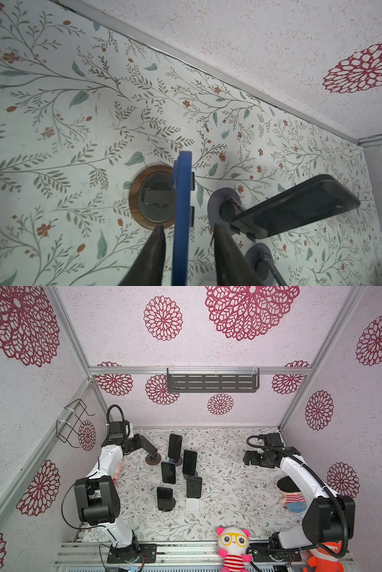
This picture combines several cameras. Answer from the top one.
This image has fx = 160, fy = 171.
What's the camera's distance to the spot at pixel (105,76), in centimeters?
About 26.6 centimeters.

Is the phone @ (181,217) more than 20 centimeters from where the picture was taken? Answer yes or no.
No

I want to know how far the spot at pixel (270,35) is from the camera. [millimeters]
324 millimeters or so.

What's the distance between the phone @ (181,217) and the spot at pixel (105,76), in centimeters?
Around 27.0 centimeters.

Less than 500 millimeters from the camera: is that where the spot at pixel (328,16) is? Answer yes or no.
Yes

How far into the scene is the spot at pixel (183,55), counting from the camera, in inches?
Estimated at 14.3 inches.

